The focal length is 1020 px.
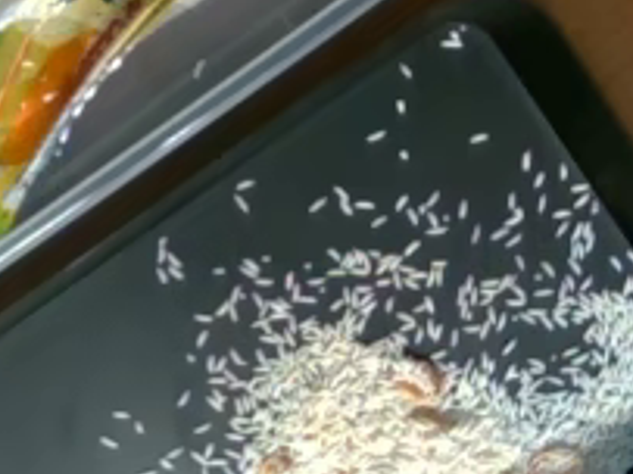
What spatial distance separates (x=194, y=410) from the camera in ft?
1.155

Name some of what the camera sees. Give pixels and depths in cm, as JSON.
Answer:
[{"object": "black tray", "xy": [57, 450], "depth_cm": 35.2}, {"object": "wrapper", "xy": [79, 10], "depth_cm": 29.4}]

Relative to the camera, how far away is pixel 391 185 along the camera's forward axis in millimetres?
344

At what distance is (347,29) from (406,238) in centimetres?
7.3

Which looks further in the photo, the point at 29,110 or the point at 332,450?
the point at 332,450

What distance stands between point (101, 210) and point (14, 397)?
0.239 feet

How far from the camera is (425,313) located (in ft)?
1.154

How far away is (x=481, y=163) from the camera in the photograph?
0.345m

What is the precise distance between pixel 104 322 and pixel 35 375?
31 mm

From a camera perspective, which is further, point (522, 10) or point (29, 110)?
point (522, 10)

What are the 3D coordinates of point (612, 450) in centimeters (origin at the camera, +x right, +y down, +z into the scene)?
(10.3, 7.5, 36.5)

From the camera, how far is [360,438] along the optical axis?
35.7cm

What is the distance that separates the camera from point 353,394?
354 millimetres

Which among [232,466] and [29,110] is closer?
[29,110]

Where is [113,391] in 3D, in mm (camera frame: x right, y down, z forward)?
(-70, 53, 350)

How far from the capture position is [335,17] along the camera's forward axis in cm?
33.0

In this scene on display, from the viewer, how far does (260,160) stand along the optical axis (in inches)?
13.38

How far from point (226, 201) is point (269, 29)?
0.194 ft
